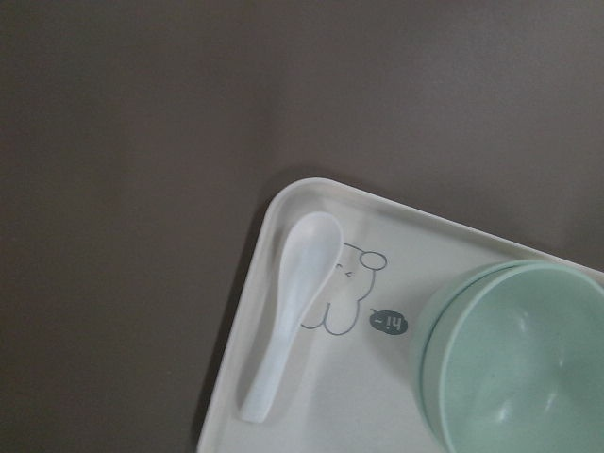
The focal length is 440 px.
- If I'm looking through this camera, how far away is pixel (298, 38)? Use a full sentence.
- In camera coordinates, pixel (298, 38) has a depth of 28.2 centimetres.
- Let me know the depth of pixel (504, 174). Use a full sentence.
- Pixel (504, 174) appears at a camera distance of 31.0 centimetres.
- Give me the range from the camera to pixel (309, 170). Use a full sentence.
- The range from the camera to pixel (309, 170) is 29.0 centimetres.
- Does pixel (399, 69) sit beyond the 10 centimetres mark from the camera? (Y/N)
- Y
